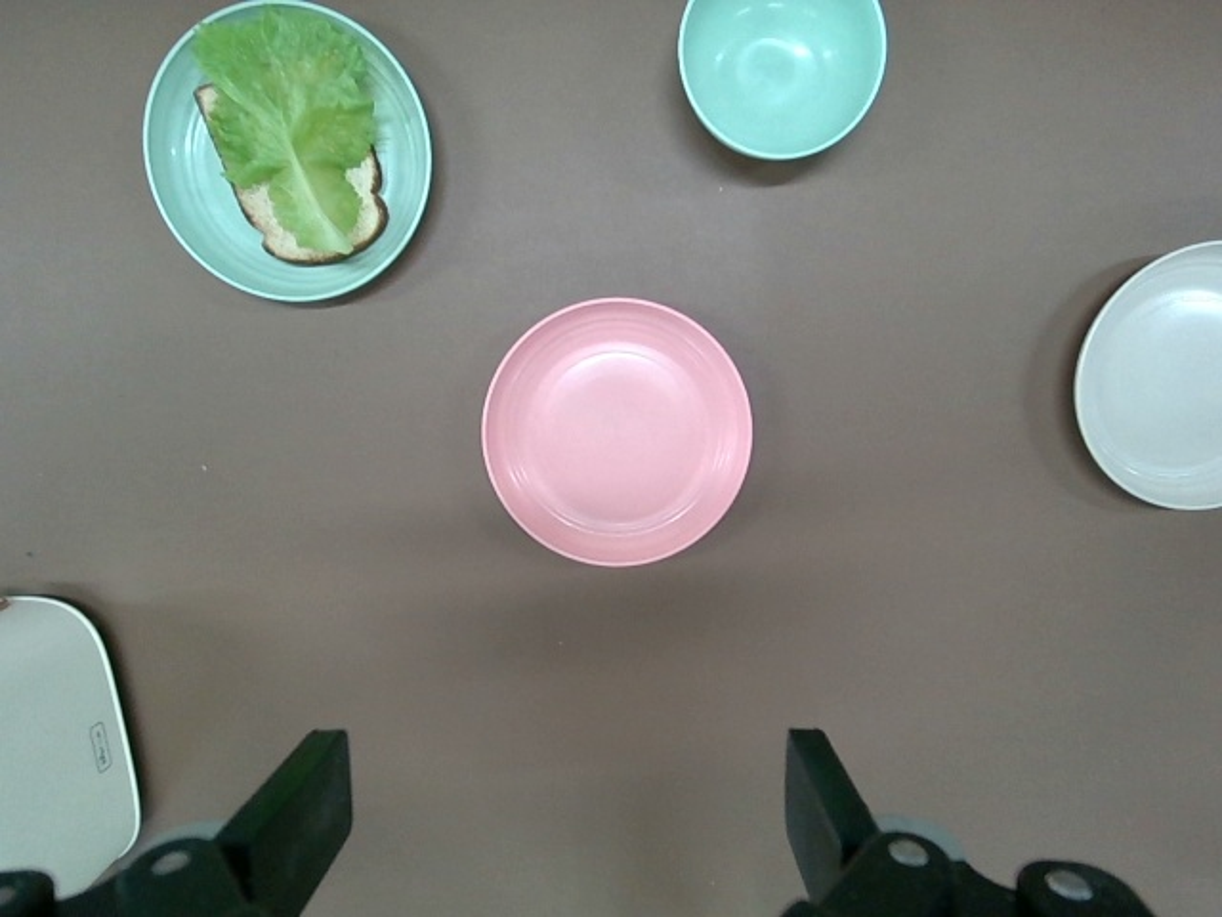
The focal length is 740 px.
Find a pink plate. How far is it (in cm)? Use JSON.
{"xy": [617, 432], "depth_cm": 55.9}
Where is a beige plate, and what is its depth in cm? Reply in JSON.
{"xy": [1163, 375], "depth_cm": 54.3}
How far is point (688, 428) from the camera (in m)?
0.557
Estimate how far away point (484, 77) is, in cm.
52.3
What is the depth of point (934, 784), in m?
0.607
